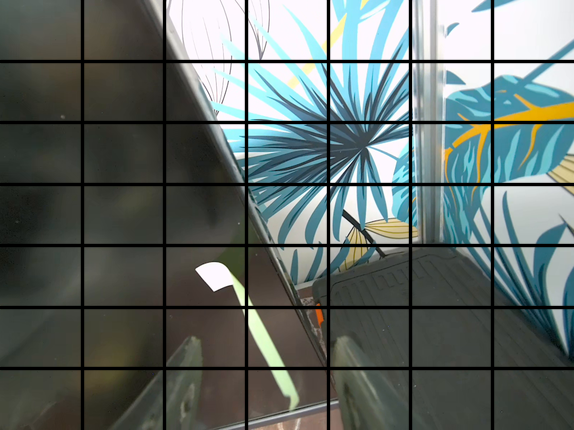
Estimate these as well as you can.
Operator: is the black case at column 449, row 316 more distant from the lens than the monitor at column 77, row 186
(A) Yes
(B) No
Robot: A
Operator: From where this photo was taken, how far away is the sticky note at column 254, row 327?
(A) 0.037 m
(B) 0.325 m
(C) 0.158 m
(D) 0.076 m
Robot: C
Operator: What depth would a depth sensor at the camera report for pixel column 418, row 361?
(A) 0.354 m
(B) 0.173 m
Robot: A
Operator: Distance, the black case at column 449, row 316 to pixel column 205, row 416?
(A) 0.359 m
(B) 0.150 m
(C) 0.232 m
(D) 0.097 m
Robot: A
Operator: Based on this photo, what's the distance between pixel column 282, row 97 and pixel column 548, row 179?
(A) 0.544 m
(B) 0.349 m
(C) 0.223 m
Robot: B
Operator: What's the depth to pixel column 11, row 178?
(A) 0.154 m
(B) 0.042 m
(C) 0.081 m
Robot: C
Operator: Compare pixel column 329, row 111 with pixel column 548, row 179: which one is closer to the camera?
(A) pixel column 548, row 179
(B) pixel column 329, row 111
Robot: A
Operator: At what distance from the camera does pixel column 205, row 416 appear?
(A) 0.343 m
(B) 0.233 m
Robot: B
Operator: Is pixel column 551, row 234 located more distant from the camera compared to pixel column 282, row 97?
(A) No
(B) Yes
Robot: A
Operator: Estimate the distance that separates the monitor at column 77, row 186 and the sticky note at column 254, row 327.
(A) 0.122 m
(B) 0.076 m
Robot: A
